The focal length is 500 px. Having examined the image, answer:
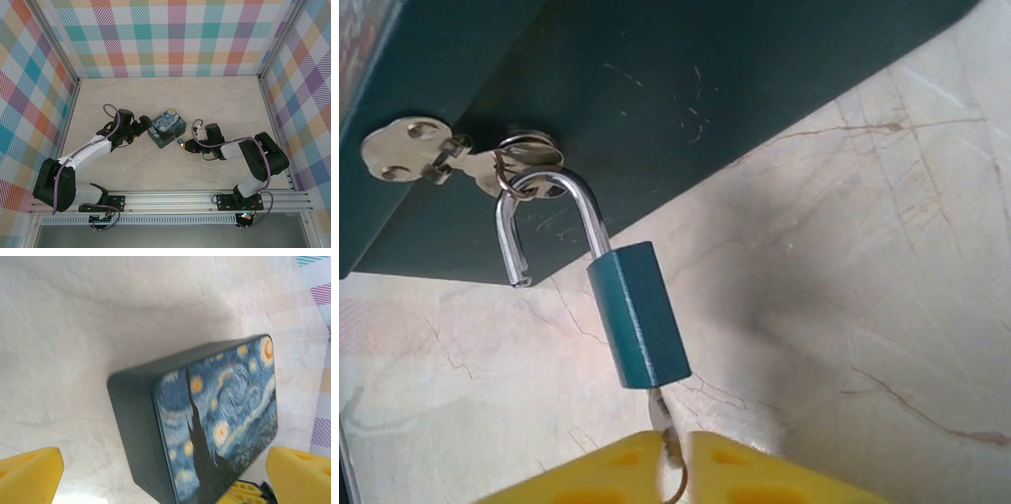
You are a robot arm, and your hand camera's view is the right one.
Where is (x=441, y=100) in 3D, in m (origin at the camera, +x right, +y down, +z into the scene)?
(-0.036, -0.024, 0.077)

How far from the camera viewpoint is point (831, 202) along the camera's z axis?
9.7 centimetres

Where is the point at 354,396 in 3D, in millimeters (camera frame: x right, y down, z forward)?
(-243, 110, 365)

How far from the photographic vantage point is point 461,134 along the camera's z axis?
92 millimetres

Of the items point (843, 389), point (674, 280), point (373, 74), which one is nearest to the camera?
point (373, 74)

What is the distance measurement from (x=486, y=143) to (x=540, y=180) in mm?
12

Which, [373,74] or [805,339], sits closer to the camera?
[373,74]

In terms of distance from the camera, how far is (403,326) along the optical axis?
11.58 inches

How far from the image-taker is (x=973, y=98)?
81mm

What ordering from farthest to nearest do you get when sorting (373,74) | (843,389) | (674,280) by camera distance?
(674,280)
(843,389)
(373,74)

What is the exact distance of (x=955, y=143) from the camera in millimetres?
82

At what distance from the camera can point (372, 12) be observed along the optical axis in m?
0.07

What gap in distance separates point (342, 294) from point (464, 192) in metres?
0.43

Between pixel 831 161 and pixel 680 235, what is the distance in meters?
0.04

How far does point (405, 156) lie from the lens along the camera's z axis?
0.289 feet

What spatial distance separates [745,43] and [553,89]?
0.109 feet

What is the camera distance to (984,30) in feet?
0.27

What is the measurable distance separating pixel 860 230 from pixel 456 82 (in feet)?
0.24

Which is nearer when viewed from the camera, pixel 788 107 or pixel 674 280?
pixel 788 107

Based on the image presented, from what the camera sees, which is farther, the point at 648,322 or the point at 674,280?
the point at 674,280

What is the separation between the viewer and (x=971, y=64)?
8.2 cm

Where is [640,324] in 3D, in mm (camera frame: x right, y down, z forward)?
(-6, 13, 89)

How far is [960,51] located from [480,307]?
195mm
